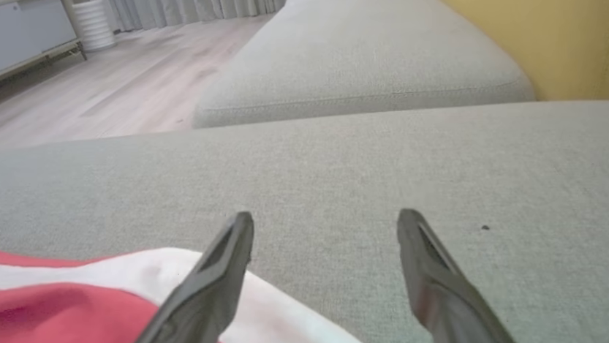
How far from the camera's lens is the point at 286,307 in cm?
13.7

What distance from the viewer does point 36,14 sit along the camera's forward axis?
237.8cm

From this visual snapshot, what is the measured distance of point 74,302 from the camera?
13.9cm

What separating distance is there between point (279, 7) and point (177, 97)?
2.148 metres

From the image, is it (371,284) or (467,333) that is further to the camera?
(371,284)

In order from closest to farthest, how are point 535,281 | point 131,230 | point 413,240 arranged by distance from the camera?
point 413,240 → point 535,281 → point 131,230

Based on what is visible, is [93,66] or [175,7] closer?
[93,66]

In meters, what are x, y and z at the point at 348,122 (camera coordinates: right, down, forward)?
(0.045, -0.050, 0.370)

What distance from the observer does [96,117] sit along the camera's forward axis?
1655 mm

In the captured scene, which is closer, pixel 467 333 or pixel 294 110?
pixel 467 333

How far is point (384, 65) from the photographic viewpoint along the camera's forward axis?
571 millimetres

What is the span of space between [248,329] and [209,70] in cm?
210.3

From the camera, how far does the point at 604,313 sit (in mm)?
151

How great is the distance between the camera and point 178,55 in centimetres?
246.5

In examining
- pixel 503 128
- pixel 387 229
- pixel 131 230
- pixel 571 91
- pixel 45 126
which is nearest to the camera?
pixel 387 229

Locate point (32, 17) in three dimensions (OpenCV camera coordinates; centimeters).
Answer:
(-171.2, -96.7, 234.2)

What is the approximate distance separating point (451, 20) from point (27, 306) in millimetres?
844

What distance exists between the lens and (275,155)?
310 millimetres

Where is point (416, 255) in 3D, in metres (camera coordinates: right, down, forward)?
(0.027, 0.021, 0.086)

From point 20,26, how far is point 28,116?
834 millimetres

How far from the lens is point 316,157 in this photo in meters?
0.298

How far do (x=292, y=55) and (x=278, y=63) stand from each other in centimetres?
3.5

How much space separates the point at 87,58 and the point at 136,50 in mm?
407
